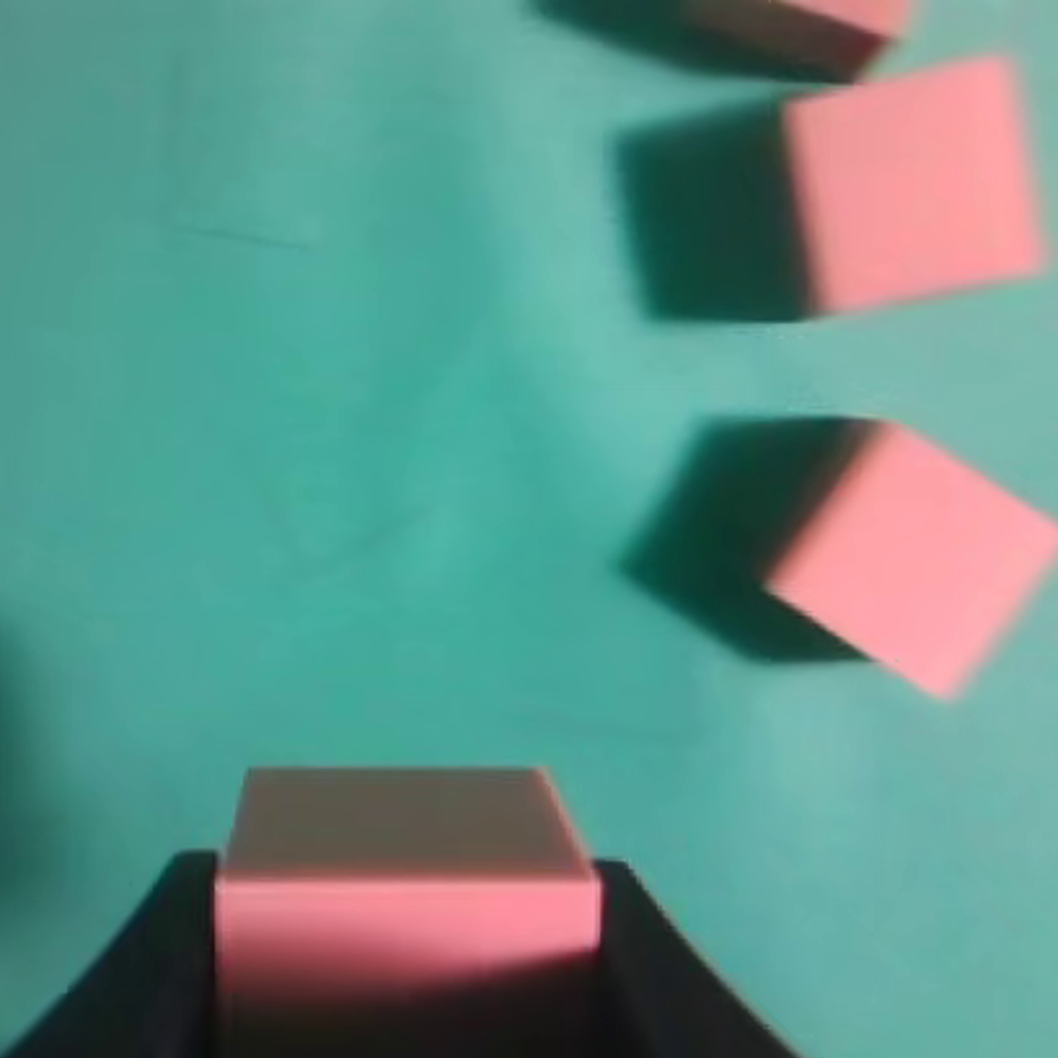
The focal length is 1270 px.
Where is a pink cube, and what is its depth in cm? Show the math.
Location: (919, 557)
Edges: (823, 500), (1011, 620)
Size in the image = √((1011 - 823)² + (620 - 500)²) = 223 px
Actual size ≈ 3.1 cm
Distance = focal length × actual size / size in the image = 1270 × 3.1 / 223 = 17.7 cm
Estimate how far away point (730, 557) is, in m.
0.22
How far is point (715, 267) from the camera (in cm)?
21.0
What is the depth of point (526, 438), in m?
0.22
